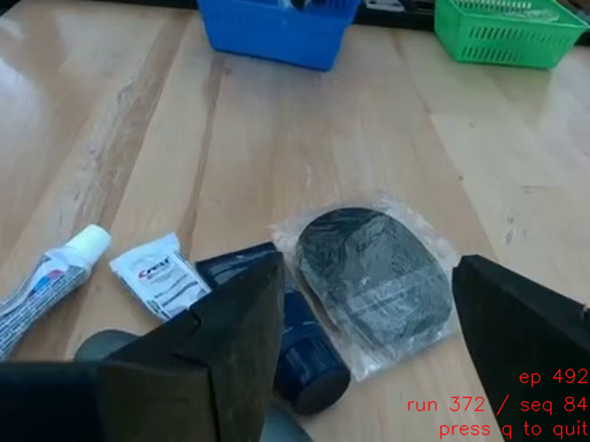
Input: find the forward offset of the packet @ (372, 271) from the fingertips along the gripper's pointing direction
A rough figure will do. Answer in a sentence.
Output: The axial distance from the jaws to the packet @ (372, 271) is 127 millimeters.
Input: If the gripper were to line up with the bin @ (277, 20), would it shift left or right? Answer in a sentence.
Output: Compared with the jaws, the bin @ (277, 20) is off to the left.
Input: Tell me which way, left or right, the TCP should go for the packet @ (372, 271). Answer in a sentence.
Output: The side of the gripper that the packet @ (372, 271) is on is the right.
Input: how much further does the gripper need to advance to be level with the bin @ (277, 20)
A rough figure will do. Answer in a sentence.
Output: For the fingertips to be even with the bin @ (277, 20), the arm must advance 351 millimeters.
